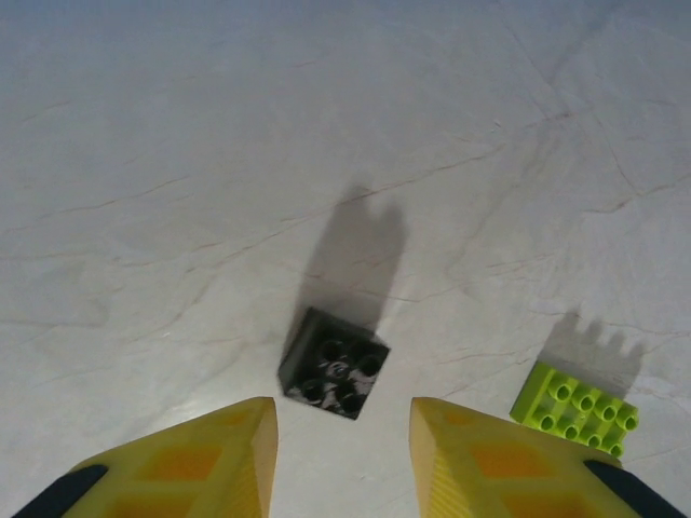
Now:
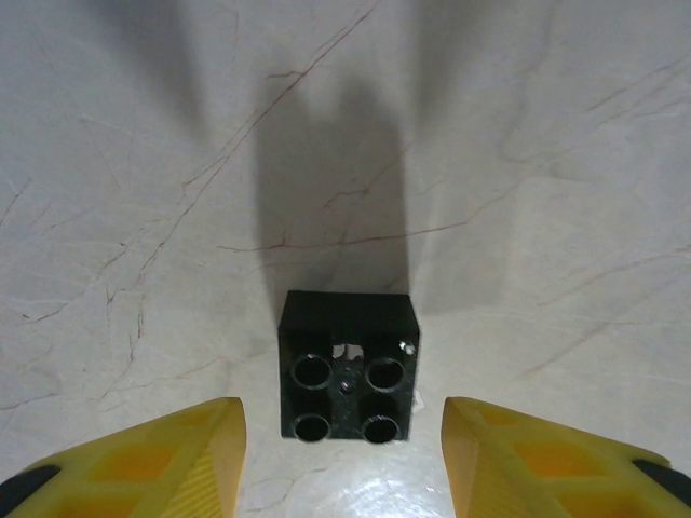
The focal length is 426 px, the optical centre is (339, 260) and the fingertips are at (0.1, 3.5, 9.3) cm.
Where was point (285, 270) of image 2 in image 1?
[312, 292]
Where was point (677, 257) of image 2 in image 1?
[505, 357]
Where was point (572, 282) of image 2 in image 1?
[456, 355]
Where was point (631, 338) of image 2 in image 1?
[475, 399]
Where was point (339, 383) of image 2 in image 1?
[336, 367]
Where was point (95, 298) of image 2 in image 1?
[179, 265]
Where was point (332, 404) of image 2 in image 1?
[327, 380]
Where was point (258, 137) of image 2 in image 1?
[335, 213]
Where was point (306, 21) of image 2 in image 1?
[386, 170]
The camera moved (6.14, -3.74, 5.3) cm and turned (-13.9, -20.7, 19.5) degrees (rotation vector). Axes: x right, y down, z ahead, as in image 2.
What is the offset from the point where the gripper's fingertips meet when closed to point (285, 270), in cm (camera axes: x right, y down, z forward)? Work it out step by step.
Same point in image 1: (312, 292)
Lens distortion: small
With the camera's turn undone = (312, 292) rotated by (13.9, 20.7, -19.5) degrees = (463, 168)
Disparity in x = 463 − 285 = 178 px
Pixels from centre = 463 − 339 = 124 px
Depth = (focal length × move right − pixels from centre × move ahead) / disparity = (426 × 6.14 − 124 × 5.3) / 178 = (2615.64 − 657.2) / 178 = 1958.44 / 178 = 11.0 cm
Right of the camera = (x − centre x) × depth / focal length = (285 − 339) × 11.0 / 426 = -1.4 cm
Down from the camera = (y − centre y) × depth / focal length = (270 − 260) × 11.0 / 426 = 0.3 cm
Offset = (right, down, depth) − fingertips = (-1.4, 0.3, 11.0) − (0.1, 3.5, 9.3) = (-1.5, -3.2, 1.7) cm
Between the fingers? no
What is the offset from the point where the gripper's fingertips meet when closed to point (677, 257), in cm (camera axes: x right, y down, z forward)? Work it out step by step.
Same point in image 1: (505, 357)
Lens distortion: small
With the camera's turn undone = (505, 357) rotated by (13.9, 20.7, -19.5) degrees = (729, 158)
Disparity in y = 158 − 257 = -99 px
Pixels from centre = 158 − 260 = -102 px
Depth = (focal length × move down − pixels from centre × move ahead) / disparity = (426 × (-3.74) − (-102) × 5.3) / (-99) = (-1593.24 − (-540.6)) / (-99) = -1052.64 / (-99) = 10.6 cm
Right of the camera = (x − centre x) × depth / focal length = (677 − 339) × 10.6 / 426 = 8.4 cm
Down from the camera = (y − centre y) × depth / focal length = (257 − 260) × 10.6 / 426 = -0.1 cm
Offset = (right, down, depth) − fingertips = (8.4, -0.1, 10.6) − (0.1, 3.5, 9.3) = (8.3, -3.6, 1.3) cm
Between the fingers? no
